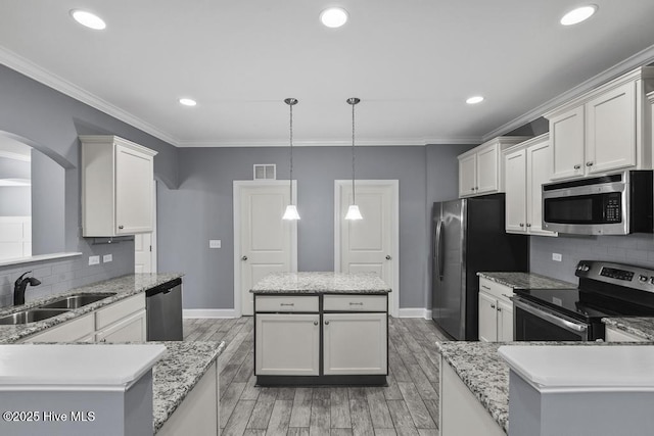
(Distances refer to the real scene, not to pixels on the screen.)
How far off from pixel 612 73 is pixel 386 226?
3.02 metres

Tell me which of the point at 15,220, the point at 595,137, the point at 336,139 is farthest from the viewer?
the point at 15,220

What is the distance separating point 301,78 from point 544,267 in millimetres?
3084

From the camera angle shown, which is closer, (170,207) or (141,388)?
(141,388)

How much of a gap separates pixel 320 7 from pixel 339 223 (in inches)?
133

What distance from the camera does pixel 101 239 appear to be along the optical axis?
3.19 metres

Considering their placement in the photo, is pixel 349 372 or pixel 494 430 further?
pixel 349 372

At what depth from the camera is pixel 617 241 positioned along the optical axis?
2570 millimetres

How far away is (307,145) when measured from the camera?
16.1ft

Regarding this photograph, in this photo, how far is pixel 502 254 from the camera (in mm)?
3662

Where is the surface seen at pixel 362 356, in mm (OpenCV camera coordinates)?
(309, 1220, 2848)

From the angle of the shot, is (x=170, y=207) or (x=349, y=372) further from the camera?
(x=170, y=207)

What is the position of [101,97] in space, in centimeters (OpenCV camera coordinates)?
(-216, -115, 310)

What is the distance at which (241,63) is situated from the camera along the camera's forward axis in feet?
8.04

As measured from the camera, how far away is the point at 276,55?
233cm

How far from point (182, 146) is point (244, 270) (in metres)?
2.12

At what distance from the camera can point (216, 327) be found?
457 centimetres

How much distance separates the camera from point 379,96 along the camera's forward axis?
3113 mm

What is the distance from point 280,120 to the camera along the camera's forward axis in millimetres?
3895

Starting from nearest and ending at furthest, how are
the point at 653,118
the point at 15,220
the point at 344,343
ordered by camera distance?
the point at 653,118, the point at 344,343, the point at 15,220

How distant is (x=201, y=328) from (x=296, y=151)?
2.89m

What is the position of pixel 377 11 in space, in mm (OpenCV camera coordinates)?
(285, -1161, 1825)

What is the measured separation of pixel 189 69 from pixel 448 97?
233 centimetres
